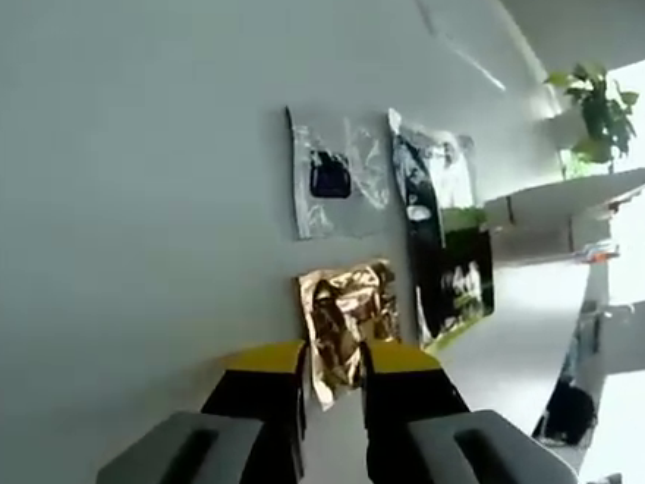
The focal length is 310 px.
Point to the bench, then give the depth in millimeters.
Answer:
(84, 216), 81 millimeters

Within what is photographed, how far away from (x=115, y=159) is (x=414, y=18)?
0.934 feet

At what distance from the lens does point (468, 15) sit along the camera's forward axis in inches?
14.45

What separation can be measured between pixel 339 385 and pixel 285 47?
16.9cm

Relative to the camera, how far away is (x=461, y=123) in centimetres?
25.1

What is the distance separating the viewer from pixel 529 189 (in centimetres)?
20.1

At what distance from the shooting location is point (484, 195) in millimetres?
261

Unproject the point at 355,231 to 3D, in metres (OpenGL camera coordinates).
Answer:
(0.016, 0.005, -0.154)

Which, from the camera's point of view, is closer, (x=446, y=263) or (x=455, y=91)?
(x=446, y=263)

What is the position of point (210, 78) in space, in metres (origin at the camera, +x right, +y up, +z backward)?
(-0.049, 0.067, -0.112)

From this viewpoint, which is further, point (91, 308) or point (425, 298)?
point (425, 298)

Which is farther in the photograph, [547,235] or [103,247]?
[547,235]

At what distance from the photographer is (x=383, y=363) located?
9.1 cm

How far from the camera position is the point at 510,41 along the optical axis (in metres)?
0.594

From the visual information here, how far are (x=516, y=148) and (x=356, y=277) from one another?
378 mm

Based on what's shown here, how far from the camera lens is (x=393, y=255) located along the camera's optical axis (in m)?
0.170

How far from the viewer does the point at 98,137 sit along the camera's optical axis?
0.276 feet

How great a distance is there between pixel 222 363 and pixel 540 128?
794 millimetres
